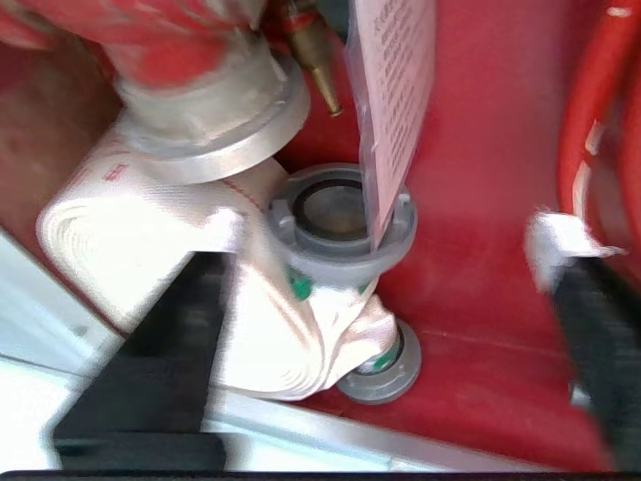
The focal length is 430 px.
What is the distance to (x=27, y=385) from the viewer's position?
0.60 m

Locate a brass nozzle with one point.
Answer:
(318, 59)

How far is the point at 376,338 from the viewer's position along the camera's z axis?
42.2 cm

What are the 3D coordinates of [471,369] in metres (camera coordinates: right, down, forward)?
(0.163, 0.140, 0.455)

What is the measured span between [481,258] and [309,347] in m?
0.17

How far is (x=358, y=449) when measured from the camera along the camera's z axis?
1.234 ft

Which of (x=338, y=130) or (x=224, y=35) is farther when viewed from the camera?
(x=338, y=130)

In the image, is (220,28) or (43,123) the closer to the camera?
(220,28)

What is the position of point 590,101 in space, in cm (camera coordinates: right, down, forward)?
(12.6, -6.5, 19.0)

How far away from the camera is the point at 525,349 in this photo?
453 mm

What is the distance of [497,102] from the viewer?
0.856 feet

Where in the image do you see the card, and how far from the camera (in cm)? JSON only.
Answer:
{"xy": [394, 101], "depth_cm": 17.2}

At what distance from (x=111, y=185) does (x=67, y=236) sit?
52 mm

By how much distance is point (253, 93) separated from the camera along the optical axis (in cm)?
21.5

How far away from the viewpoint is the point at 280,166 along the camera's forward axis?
0.34m

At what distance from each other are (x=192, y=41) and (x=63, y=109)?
8.18 inches

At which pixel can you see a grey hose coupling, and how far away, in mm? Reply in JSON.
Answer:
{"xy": [341, 220], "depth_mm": 295}

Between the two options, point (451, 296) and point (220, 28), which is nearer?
point (220, 28)

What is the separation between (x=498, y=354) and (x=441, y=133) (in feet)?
0.93

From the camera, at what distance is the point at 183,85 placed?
0.668 ft
